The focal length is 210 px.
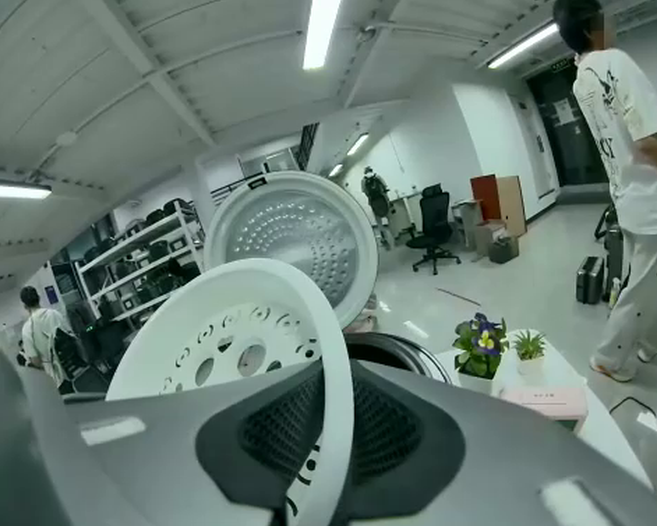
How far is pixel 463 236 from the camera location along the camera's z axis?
2.708 meters

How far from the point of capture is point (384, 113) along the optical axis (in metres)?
3.649

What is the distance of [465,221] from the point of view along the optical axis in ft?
8.486

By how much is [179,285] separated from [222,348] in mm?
2916

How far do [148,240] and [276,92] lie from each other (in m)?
2.703

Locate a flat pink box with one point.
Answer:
(541, 398)

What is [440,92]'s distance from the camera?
2.304 m

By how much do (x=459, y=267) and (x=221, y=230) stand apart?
277.1cm

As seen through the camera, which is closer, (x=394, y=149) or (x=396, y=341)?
(x=396, y=341)

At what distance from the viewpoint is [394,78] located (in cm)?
248.0

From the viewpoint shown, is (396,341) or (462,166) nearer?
(396,341)

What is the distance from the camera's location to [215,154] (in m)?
2.670

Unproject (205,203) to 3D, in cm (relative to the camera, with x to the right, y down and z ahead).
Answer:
(-175.0, -84.5, 272.8)

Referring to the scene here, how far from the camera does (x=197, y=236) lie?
102.20 inches

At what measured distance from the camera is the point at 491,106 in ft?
7.300

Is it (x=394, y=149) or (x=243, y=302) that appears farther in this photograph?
(x=394, y=149)

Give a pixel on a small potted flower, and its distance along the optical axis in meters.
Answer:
(481, 338), 0.274 meters

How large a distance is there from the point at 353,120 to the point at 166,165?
3.485 metres

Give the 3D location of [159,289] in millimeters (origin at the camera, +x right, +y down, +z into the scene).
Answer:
(-2241, 358, 2397)
